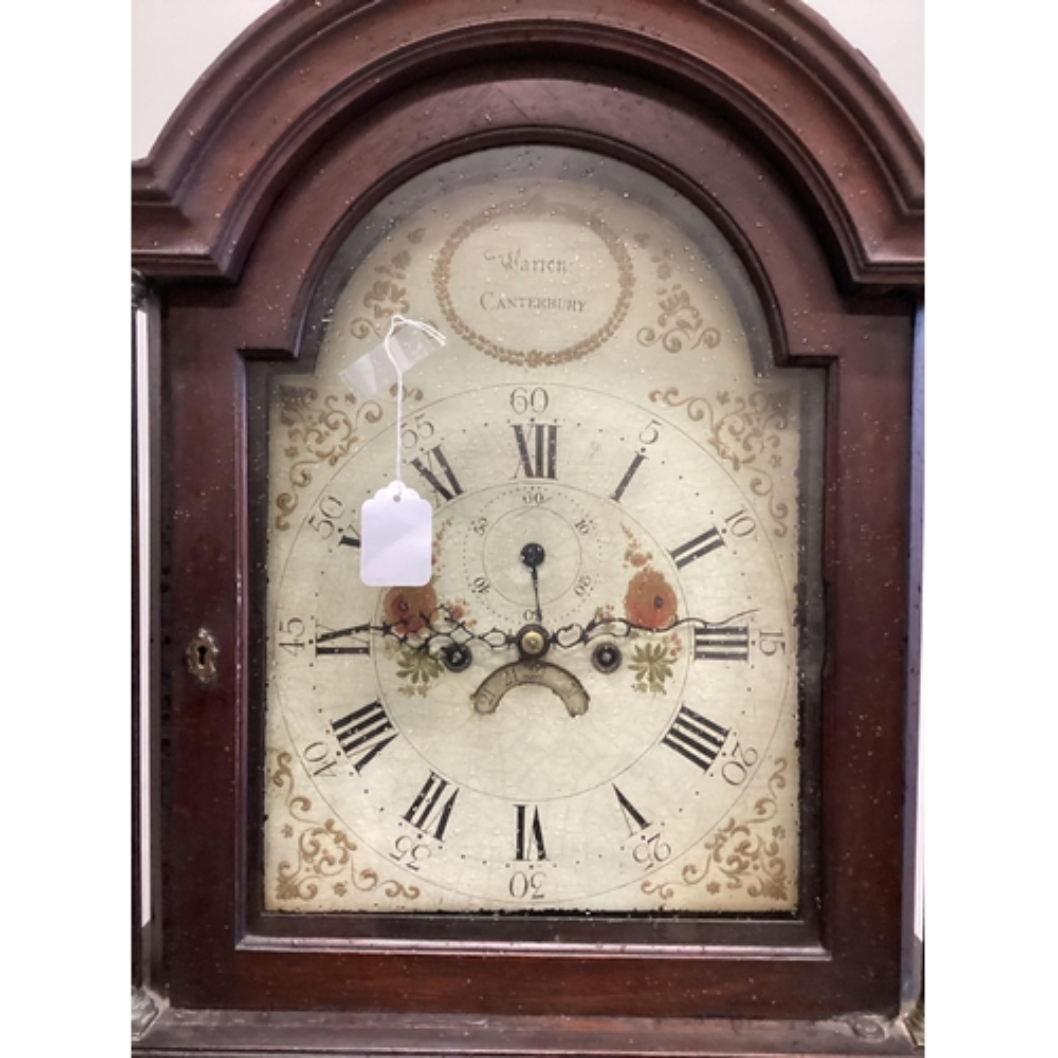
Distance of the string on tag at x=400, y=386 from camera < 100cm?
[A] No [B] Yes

B

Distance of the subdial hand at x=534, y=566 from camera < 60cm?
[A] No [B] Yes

A

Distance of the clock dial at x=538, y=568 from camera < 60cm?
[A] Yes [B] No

B

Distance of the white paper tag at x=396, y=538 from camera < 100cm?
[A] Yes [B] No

A

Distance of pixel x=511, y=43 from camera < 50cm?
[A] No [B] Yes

A

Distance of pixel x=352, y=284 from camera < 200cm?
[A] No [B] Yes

B

